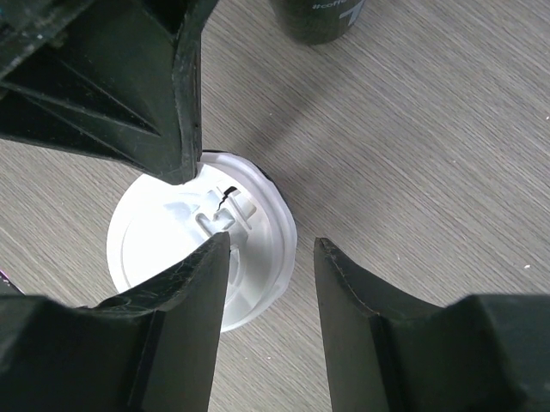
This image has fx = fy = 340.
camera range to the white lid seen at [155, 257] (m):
0.159
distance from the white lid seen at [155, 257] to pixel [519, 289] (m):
0.252
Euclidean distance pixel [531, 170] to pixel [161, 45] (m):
0.266
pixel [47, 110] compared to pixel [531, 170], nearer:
pixel [47, 110]
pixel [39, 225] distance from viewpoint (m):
0.281
